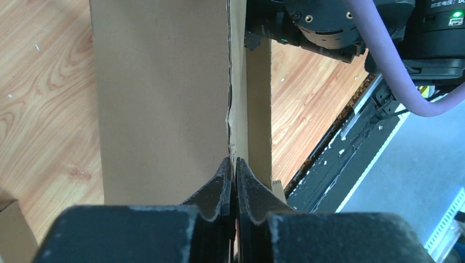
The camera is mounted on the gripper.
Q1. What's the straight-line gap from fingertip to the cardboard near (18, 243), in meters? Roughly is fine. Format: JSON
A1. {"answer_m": 0.30}

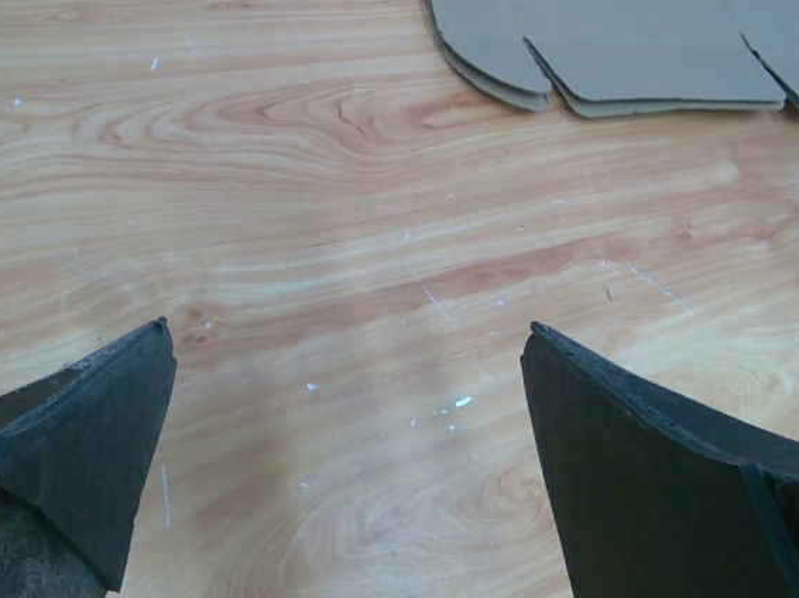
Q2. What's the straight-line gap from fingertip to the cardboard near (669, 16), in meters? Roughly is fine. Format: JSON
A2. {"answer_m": 0.39}

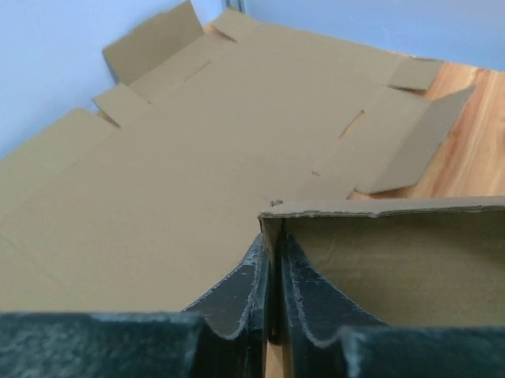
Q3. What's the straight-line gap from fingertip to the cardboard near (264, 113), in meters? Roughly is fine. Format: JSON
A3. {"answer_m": 0.37}

